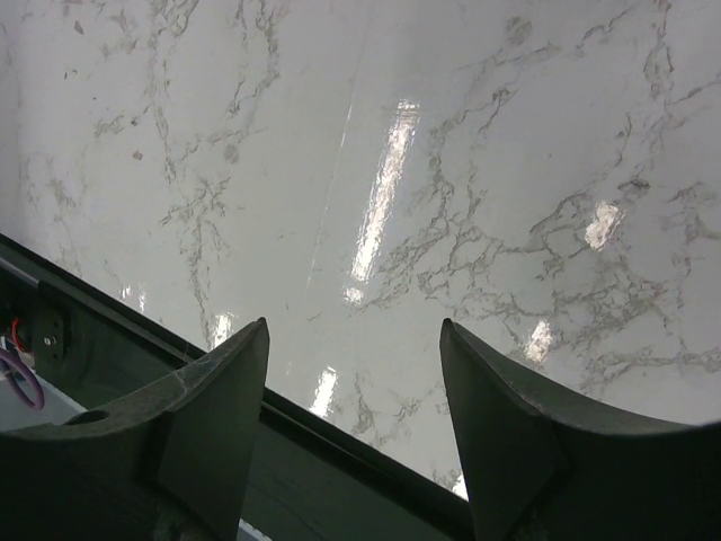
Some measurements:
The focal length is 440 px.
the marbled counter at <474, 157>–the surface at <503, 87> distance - 1.5 inches
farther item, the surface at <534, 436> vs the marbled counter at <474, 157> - the marbled counter at <474, 157>
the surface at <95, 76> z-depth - 13.4 inches
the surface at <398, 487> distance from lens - 12.9 inches
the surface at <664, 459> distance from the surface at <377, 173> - 9.3 inches
